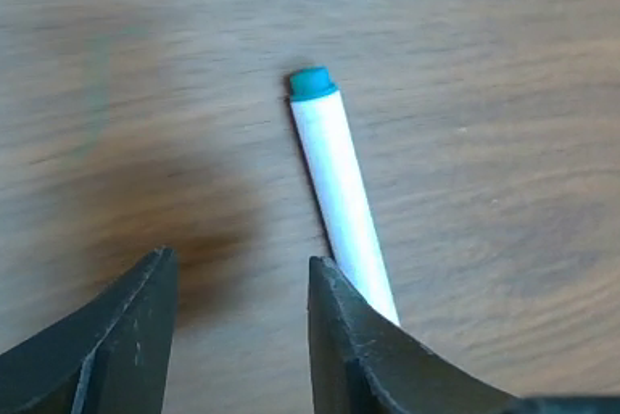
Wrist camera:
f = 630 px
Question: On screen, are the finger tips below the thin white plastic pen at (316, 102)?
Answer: Yes

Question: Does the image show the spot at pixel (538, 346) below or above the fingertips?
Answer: Below

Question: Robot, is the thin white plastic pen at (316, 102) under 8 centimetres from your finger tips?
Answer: Yes

